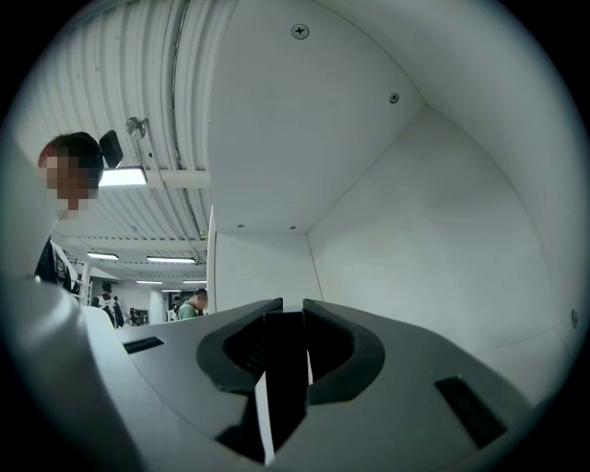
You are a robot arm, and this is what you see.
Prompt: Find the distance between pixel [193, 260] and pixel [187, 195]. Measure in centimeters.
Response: 204.0 centimeters

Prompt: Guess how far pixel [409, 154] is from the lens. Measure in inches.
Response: 5.8 inches

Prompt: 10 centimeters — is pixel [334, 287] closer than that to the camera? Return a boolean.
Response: false

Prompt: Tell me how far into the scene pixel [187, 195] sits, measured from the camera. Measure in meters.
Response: 1.736 meters

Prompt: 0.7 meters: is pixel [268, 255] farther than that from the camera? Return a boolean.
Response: false

